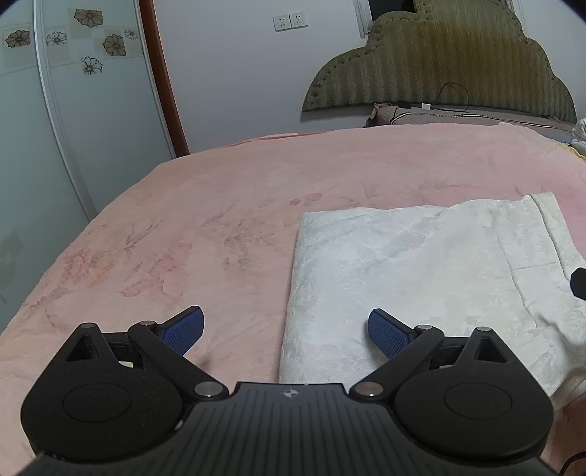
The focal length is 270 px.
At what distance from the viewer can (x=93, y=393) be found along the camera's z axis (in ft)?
0.16

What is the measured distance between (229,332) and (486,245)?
0.740 feet

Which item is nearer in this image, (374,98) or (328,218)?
(328,218)

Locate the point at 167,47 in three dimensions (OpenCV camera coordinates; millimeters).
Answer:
(-691, -1125, 1126)

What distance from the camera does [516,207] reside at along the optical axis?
0.644 feet

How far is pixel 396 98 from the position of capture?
1199 millimetres

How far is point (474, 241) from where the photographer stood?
18.9 cm

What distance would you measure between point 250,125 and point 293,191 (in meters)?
1.18

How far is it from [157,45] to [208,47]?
0.31m

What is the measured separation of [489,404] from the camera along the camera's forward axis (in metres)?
0.04

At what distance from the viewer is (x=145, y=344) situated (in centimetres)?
8.0

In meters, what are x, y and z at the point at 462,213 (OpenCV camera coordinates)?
(0.157, -0.030, 0.212)

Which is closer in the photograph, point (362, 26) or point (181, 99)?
point (362, 26)

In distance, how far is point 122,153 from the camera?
986 millimetres

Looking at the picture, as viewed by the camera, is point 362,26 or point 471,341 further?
point 362,26

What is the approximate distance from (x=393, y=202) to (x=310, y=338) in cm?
25.1

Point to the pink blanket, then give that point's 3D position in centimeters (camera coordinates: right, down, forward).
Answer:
(220, 220), at (-9.4, -3.6, 36.3)

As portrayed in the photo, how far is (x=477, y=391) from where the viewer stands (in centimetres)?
5.1
